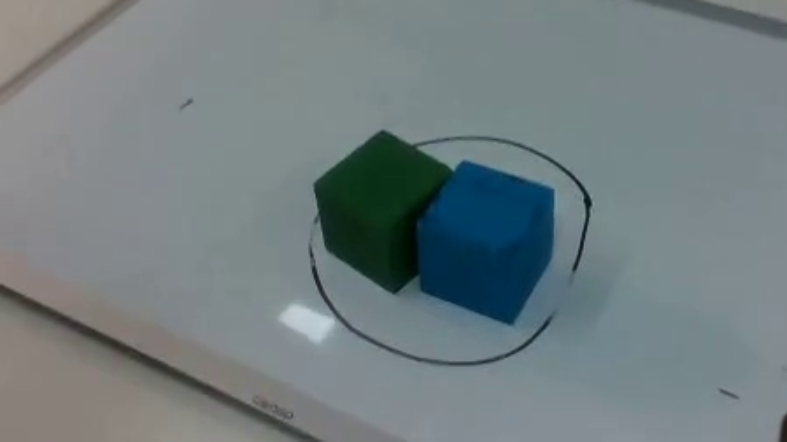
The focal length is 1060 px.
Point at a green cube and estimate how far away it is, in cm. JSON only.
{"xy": [372, 197], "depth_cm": 51.7}
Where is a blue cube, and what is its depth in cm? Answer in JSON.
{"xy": [486, 232], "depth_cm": 49.4}
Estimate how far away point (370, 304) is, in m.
0.54
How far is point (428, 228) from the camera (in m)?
0.50
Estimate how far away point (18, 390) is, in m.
0.51
